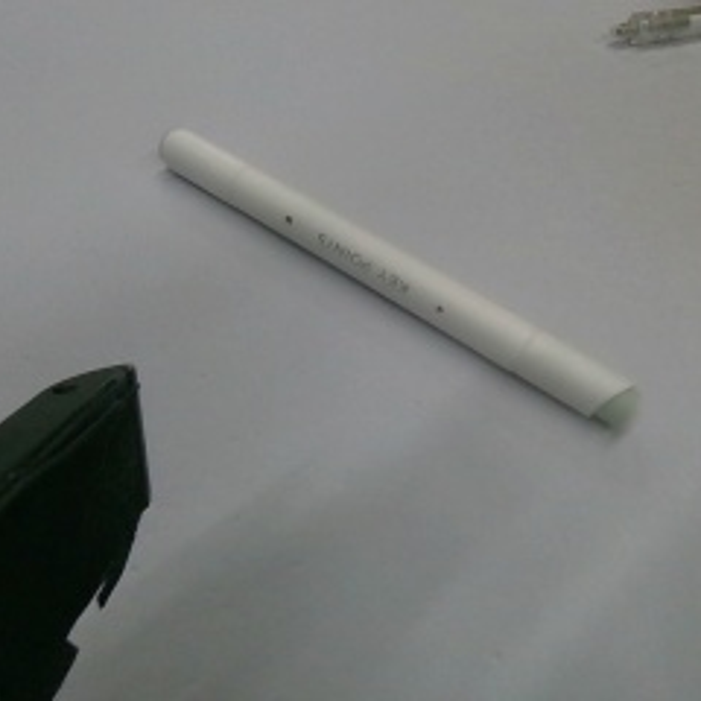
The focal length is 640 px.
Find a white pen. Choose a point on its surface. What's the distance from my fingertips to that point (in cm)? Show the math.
Where the fingertips would meet: at (422, 392), depth ~ 11.4 cm
White pen: at (392, 273), depth ~ 16.1 cm
Ahead = object depth - fingertip depth = 16.1 - 11.4 = 4.7 cm
Right of the fingertips ~ -0.4 cm
Down from the fingertips ~ -2.7 cm
Straight-line distance = sqrt(ahead**2 + right**2 + down**2) = sqrt(4.7**2 + (-0.4)**2 + (-2.7)**2) = 5.4 cm
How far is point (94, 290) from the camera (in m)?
0.159
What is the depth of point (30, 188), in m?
0.177
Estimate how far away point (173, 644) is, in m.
0.115
